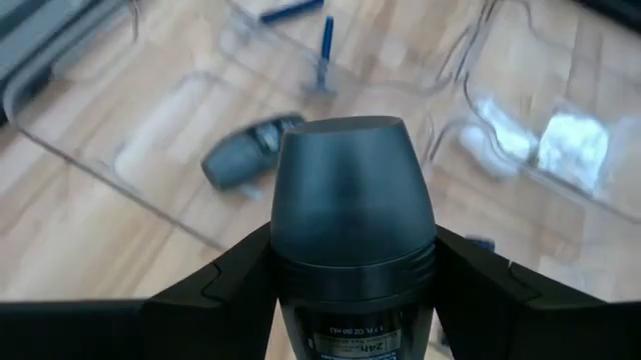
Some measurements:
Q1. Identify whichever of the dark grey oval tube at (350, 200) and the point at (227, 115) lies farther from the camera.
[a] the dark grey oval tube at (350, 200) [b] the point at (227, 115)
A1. [b] the point at (227, 115)

